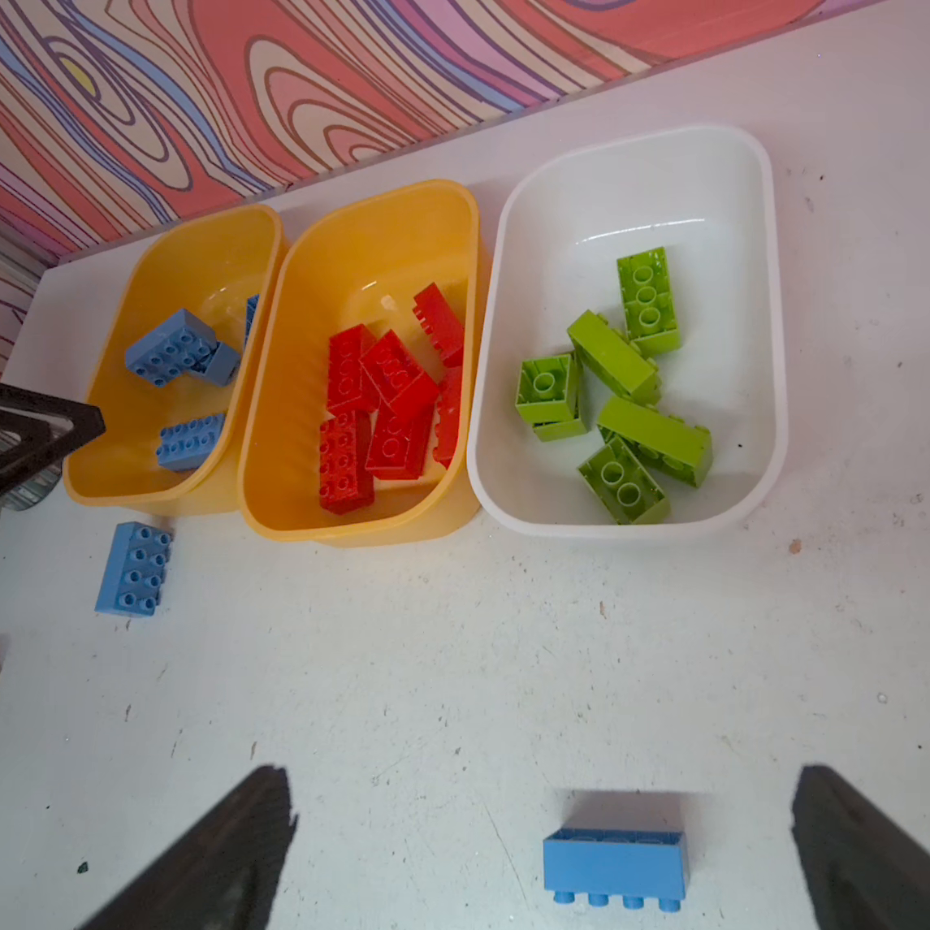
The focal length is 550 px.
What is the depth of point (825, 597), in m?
0.283
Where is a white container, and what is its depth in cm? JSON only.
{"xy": [676, 191], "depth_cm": 36.8}
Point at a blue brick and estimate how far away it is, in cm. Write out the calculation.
Location: (606, 864)
Edge pixels: (544, 867), (684, 872)
Apparent span = sqrt((684 - 544)^2 + (872 - 867)^2) = 140 px
Physical span ≈ 6.3 cm
Distance from the camera = focal length * physical span / apparent span = 550 * 6.3 / 140 = 24.8 cm
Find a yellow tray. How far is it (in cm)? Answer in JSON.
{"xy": [211, 261], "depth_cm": 50.6}
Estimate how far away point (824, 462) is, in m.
0.305
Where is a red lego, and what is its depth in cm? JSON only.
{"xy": [347, 431], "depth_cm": 39.5}
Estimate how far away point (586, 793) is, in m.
0.286
